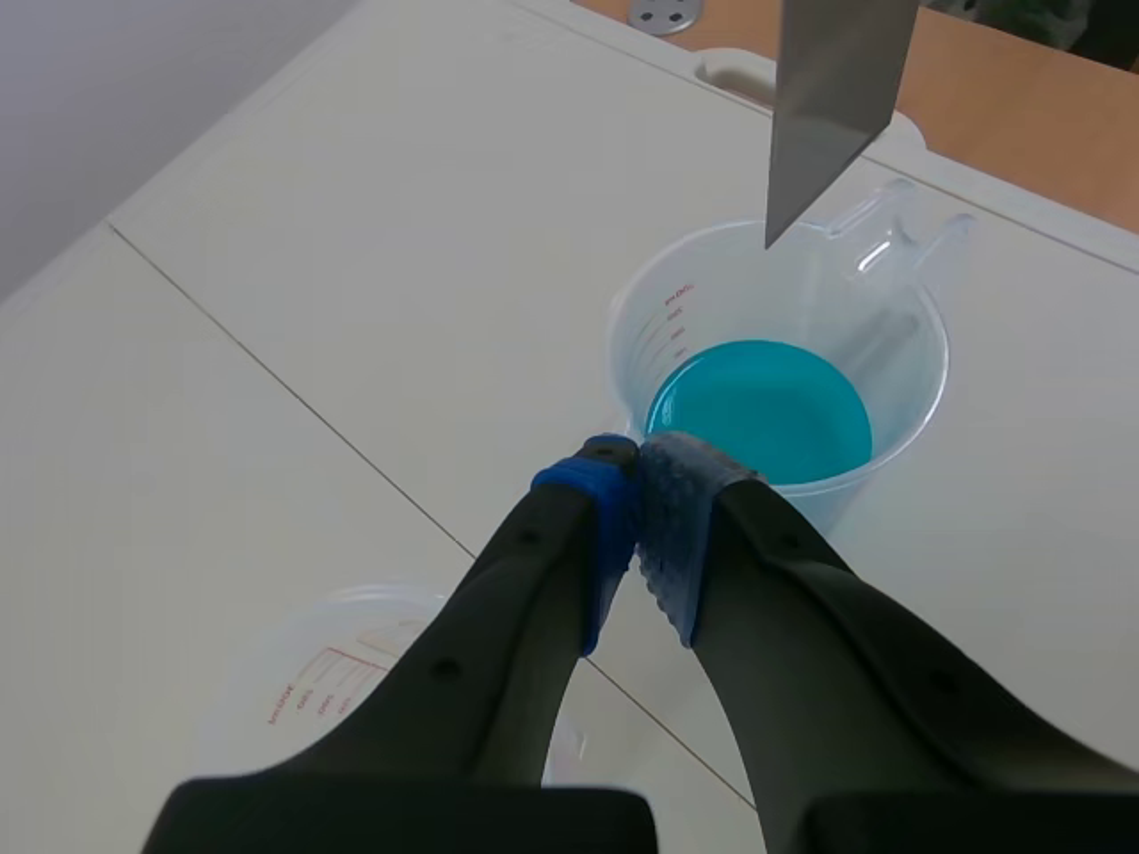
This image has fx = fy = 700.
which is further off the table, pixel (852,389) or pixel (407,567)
pixel (852,389)
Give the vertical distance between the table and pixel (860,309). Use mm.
53 mm
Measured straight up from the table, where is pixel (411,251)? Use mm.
0 mm
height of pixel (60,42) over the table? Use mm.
52 mm
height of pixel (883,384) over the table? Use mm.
39 mm
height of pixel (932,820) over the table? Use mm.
201 mm
